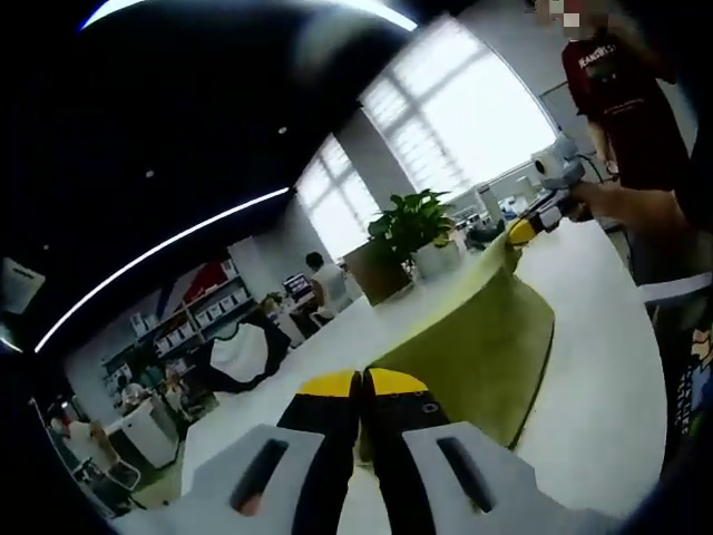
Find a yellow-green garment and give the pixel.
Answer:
(474, 346)

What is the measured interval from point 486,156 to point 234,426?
266.8 cm

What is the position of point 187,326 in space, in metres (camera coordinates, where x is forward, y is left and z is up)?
(3.650, 3.603, -1.249)

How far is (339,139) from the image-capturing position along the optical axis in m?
3.00

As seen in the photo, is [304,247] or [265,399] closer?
[265,399]

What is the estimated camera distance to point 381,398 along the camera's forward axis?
8.0 cm

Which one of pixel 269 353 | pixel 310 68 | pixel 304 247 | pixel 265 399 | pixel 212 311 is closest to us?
pixel 265 399

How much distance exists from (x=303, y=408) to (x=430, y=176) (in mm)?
2721

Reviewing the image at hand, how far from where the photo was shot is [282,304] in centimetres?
318.8

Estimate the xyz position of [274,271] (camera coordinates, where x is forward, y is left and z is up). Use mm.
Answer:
(5092, 2061, -155)

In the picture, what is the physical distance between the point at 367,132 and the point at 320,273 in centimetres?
189.7

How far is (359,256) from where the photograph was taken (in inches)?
39.82

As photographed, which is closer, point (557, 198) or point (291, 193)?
point (557, 198)

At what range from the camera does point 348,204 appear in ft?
11.79

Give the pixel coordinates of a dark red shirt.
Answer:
(618, 106)

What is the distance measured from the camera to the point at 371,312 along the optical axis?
3.138ft

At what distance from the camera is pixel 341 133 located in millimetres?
2917

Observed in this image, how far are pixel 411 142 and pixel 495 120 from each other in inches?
39.82

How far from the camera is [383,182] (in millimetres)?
2883
